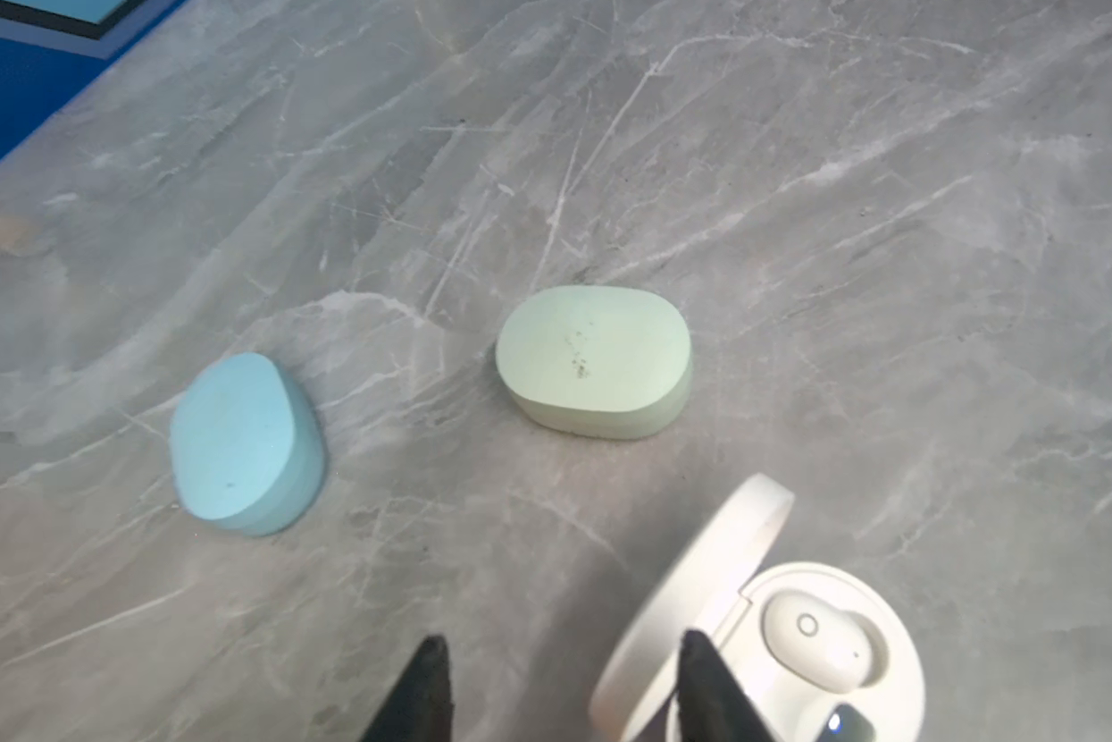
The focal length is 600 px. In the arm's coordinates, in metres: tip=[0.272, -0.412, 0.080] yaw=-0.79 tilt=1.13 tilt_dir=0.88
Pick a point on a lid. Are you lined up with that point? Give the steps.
Lid: pixel (696, 594)
Going straight down, the gripper lands at: (603, 695)
Gap right in the image: about 0.020 m
Gap up in the image: about 0.016 m
Image right, in the arm's axes = (cos(yaw), sin(yaw)) = (cos(-0.79), sin(-0.79)) = (0.704, -0.710)
Image up, in the arm's axes = (-sin(yaw), cos(yaw)) = (0.710, 0.704)
Move = gap right * image right + gap up * image up = 0.020 * (0.704, -0.710) + 0.016 * (0.710, 0.704) = (0.025, -0.003) m
Goal = tip + move = (0.272, -0.412) + (0.025, -0.003) = (0.297, -0.415) m
Length of the move = sqrt(0.025^2 + (-0.003)^2) = 0.025 m
Lined up (within 0.02 m)? 0.025 >= 0.02, so no
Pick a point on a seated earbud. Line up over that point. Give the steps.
Seated earbud: pixel (815, 638)
Going straight down, the gripper lands at: (603, 695)
Gap right in the image: about 0.044 m
Gap up in the image: about 0.010 m
Image right, in the arm's axes = (cos(yaw), sin(yaw)) = (cos(-0.79), sin(-0.79)) = (0.704, -0.710)
Image up, in the arm's axes = (-sin(yaw), cos(yaw)) = (0.710, 0.704)
Move = gap right * image right + gap up * image up = 0.044 * (0.704, -0.710) + 0.010 * (0.710, 0.704) = (0.038, -0.024) m
Goal = tip + move = (0.272, -0.412) + (0.038, -0.024) = (0.310, -0.436) m
Length of the move = sqrt(0.038^2 + (-0.024)^2) = 0.045 m
Already lined up (within 0.02 m)? 0.045 >= 0.02, so no
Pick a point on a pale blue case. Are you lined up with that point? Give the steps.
Pale blue case: pixel (243, 430)
Going straight down, the gripper lands at: (603, 695)
Gap right in the image: about -0.116 m
Gap up in the image: about 0.074 m
Image right, in the arm's axes = (cos(yaw), sin(yaw)) = (cos(-0.79), sin(-0.79)) = (0.704, -0.710)
Image up, in the arm's axes = (-sin(yaw), cos(yaw)) = (0.710, 0.704)
Move = gap right * image right + gap up * image up = -0.116 * (0.704, -0.710) + 0.074 * (0.710, 0.704) = (-0.029, 0.134) m
Goal = tip + move = (0.272, -0.412) + (-0.029, 0.134) = (0.243, -0.278) m
Length of the move = sqrt((-0.029)^2 + 0.134^2) = 0.137 m
Lined up (within 0.02 m)? 0.137 >= 0.02, so no
